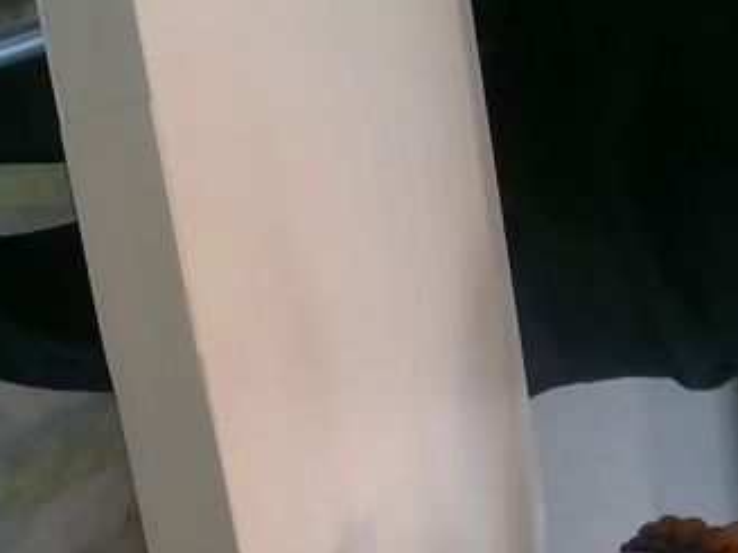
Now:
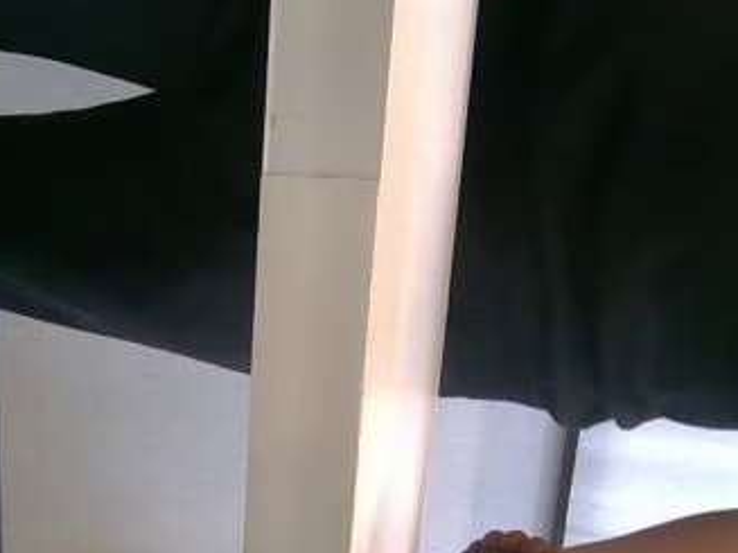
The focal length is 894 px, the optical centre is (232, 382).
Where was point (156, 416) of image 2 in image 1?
hidden
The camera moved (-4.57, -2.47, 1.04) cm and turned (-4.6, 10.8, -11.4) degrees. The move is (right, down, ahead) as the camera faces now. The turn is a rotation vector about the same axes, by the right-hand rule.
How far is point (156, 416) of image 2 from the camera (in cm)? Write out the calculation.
In image 1: hidden, so can't triangulate
Depth by eye ≈ 146.4 cm
